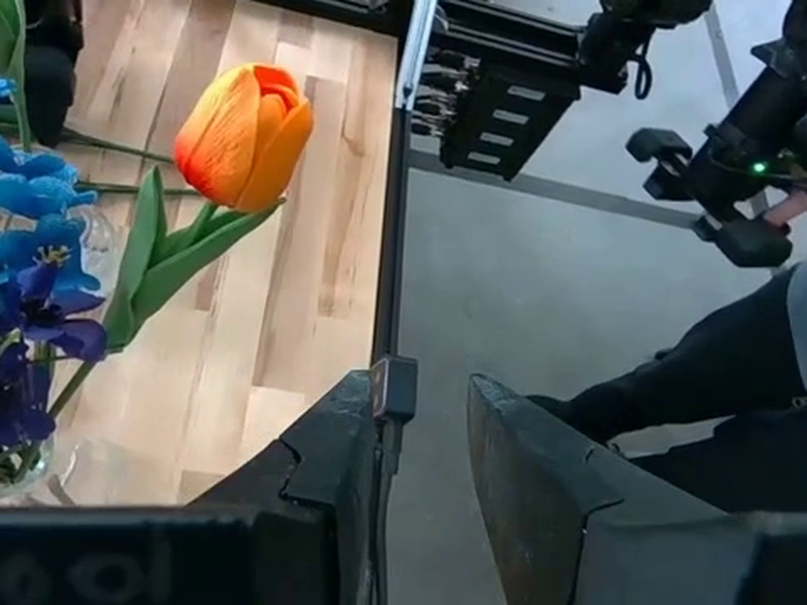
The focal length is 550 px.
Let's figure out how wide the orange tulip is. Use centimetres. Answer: 3.1
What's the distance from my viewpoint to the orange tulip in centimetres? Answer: 14.9
